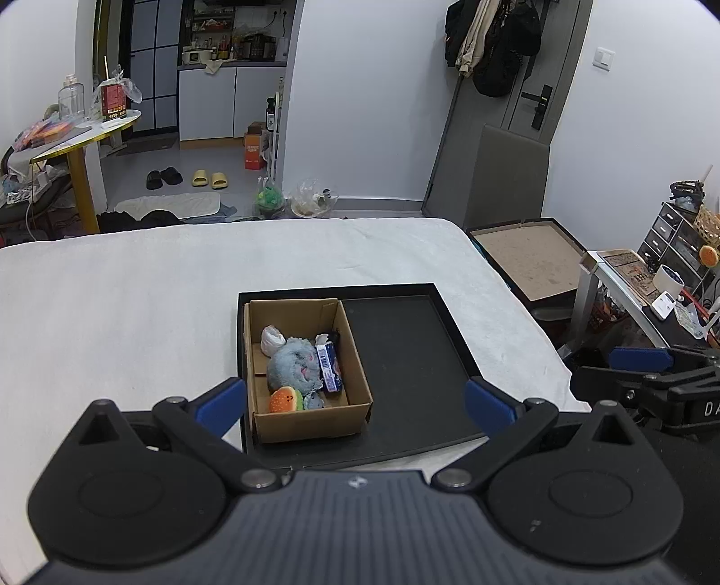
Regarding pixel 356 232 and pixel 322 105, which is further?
pixel 322 105

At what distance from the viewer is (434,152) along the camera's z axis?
1.867 metres

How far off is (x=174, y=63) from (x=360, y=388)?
3.241 metres

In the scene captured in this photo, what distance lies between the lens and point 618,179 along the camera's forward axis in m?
0.825

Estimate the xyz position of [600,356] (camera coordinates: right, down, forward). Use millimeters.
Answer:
(813, 196, 896)

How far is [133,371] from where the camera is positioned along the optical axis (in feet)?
1.590

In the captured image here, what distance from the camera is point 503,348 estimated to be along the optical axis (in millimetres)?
660

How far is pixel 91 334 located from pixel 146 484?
0.673m

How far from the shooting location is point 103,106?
786mm

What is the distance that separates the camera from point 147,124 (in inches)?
97.14

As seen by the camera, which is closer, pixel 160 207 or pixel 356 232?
pixel 356 232

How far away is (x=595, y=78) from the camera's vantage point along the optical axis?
2.572ft

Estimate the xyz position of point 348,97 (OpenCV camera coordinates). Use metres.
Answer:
(-0.039, -1.026, 1.512)

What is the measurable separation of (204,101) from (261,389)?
264.3 cm

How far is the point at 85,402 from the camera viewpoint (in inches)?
16.23

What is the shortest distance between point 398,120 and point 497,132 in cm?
86.8

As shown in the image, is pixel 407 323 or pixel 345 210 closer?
pixel 407 323

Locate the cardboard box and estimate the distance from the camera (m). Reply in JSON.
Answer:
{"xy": [311, 373], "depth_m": 0.484}
